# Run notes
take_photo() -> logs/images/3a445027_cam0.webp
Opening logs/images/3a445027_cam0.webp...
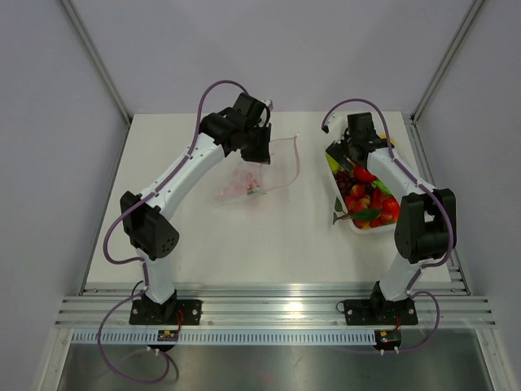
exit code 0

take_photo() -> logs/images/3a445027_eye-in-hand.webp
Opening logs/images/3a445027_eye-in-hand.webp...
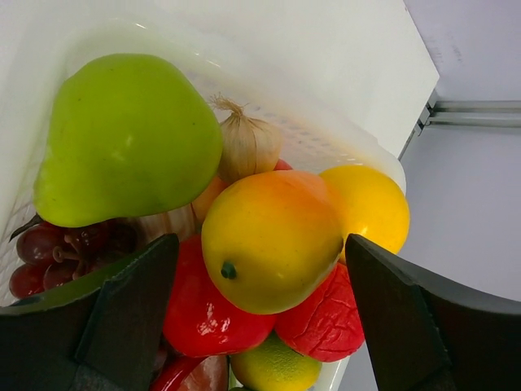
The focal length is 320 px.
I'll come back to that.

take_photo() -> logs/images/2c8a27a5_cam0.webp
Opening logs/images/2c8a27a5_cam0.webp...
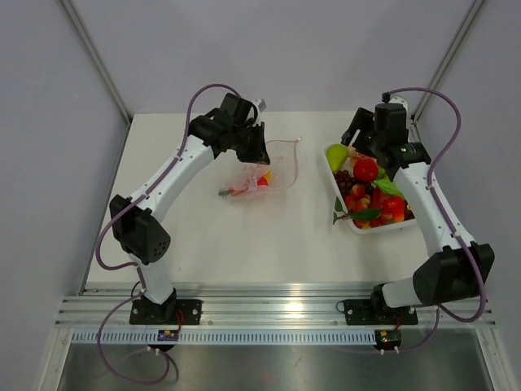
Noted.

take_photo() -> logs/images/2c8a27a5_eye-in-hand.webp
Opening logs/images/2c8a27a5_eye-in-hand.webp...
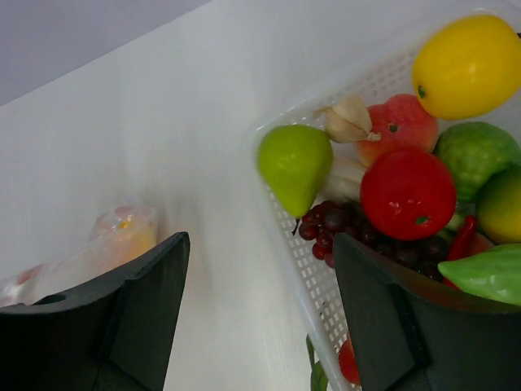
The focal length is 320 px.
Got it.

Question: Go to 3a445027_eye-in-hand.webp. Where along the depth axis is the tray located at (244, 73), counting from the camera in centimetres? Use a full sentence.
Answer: The picture puts the tray located at (244, 73) at a depth of 15.9 cm.

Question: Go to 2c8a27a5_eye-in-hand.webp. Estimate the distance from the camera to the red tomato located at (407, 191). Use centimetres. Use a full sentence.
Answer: Relative to the camera, the red tomato located at (407, 191) sits at a depth of 25.3 cm.

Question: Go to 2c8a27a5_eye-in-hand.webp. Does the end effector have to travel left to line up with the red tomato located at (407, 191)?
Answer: no

